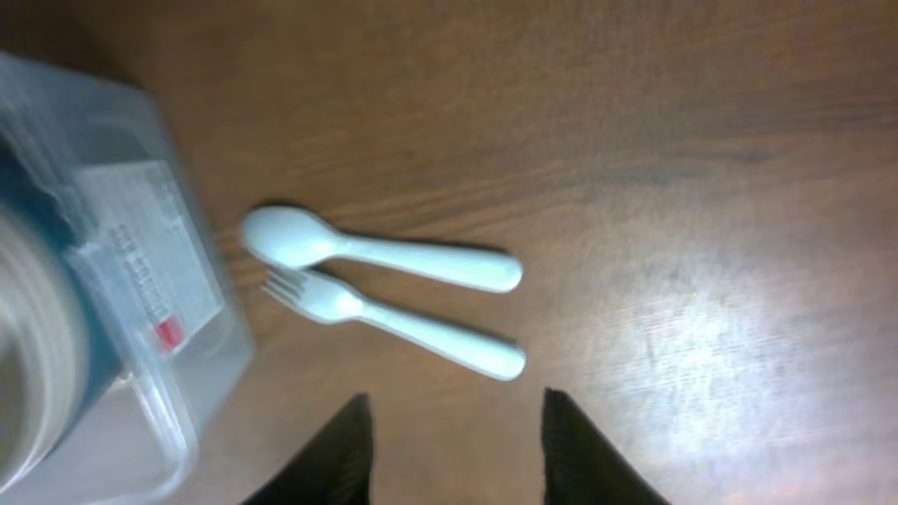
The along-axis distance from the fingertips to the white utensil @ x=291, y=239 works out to 6.4 inches.
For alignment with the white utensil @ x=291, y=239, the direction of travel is left.
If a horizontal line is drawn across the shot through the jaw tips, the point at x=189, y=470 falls below it.
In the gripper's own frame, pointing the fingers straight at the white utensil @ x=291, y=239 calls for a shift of 3.4 inches to the left and 1.1 inches down.
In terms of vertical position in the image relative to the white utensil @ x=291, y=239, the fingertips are further down.
